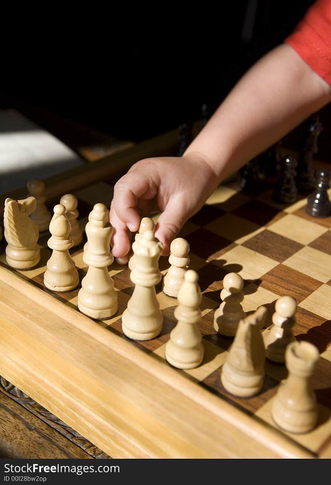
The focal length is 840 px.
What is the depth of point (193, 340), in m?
0.487
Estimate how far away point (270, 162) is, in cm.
73.6
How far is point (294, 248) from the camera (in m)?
0.620
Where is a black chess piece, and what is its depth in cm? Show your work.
Pixel: (308, 155)
Opposite edges: (301, 192), (315, 114)
Span in the image = sqrt((315 - 301)**2 + (192 - 114)**2) = 79 px
Actual span ~ 6.8 cm
Depth = focal length * actual span / span in the image = 840 * 6.8 / 79 = 72.3 cm
